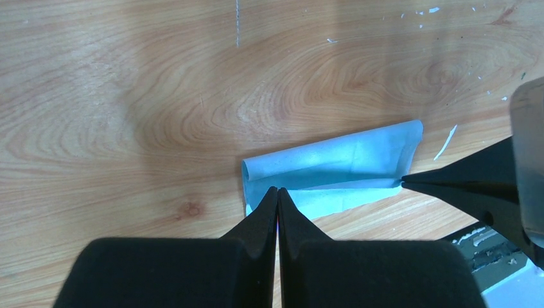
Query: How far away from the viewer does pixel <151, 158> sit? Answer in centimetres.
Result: About 14.2 centimetres.
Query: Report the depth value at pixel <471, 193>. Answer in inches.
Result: About 5.8 inches.
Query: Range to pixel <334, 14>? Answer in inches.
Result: About 6.0 inches.
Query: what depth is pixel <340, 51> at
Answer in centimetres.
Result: About 16.2 centimetres.
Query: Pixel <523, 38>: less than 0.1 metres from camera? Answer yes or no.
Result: No.
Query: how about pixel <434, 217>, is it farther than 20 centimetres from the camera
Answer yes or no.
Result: Yes.
